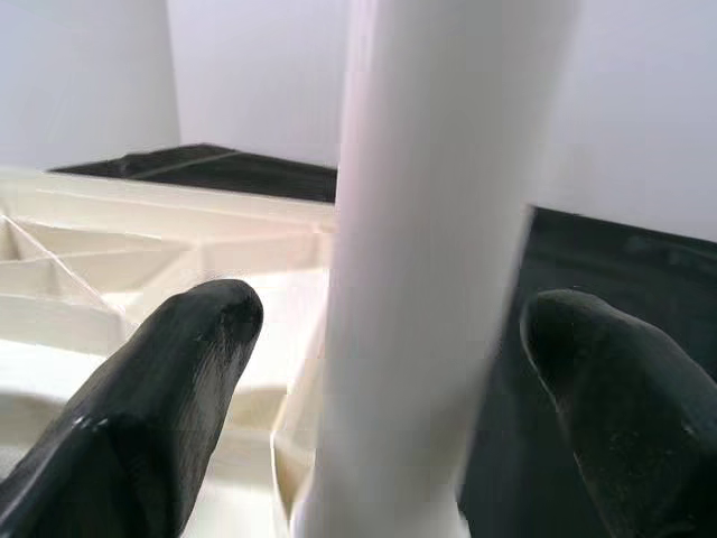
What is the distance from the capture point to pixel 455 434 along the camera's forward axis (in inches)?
3.48

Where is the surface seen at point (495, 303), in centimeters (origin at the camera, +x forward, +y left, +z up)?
(7.7, -2.4, -0.7)

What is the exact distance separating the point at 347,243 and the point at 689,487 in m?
0.058

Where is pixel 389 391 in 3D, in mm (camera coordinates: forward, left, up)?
(83, -6, -24)

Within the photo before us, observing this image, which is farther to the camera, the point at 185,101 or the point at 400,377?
the point at 185,101

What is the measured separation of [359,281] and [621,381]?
0.145ft

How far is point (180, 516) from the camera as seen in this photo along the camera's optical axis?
0.217 ft

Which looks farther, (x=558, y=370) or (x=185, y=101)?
(x=185, y=101)

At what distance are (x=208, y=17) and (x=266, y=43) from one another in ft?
0.400

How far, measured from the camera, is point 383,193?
2.73 inches

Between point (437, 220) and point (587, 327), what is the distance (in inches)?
1.46

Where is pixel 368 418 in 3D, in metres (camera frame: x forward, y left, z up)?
(0.087, -0.002, -0.030)

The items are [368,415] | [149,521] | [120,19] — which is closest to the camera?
[149,521]

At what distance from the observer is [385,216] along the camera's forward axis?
0.070 meters

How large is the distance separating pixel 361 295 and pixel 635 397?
4.5 centimetres

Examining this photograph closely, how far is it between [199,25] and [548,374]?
931 mm

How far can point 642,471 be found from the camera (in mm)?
64

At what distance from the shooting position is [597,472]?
0.074m

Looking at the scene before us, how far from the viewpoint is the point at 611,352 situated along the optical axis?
0.073m

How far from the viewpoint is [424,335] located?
7.6 centimetres

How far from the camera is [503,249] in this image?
72 millimetres

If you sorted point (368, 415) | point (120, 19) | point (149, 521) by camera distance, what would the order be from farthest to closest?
point (120, 19) → point (368, 415) → point (149, 521)

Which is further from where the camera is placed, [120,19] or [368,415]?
[120,19]
